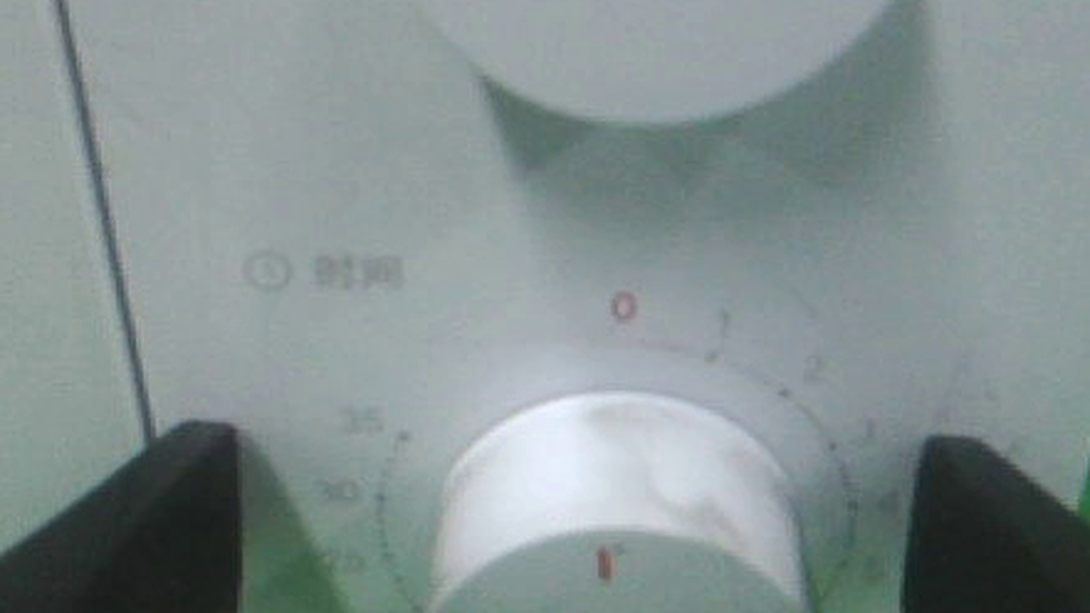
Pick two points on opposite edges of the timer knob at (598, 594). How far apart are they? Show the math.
True size ≈ 3.4 cm
Edge pixels: (431, 594), (809, 594)
Size in pixels = 809 - 431 = 378 px
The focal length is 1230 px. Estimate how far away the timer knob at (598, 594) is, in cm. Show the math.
Distance from the camera = focal length × true size / size in pixels = 1230 × 3.4 / 378 = 11.1 cm
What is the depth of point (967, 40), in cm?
10.0
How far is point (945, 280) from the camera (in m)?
0.112
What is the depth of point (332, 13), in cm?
9.9
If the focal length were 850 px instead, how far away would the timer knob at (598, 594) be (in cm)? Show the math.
Distance from the camera = focal length × true size / size in pixels = 850 × 3.4 / 378 = 7.6 cm
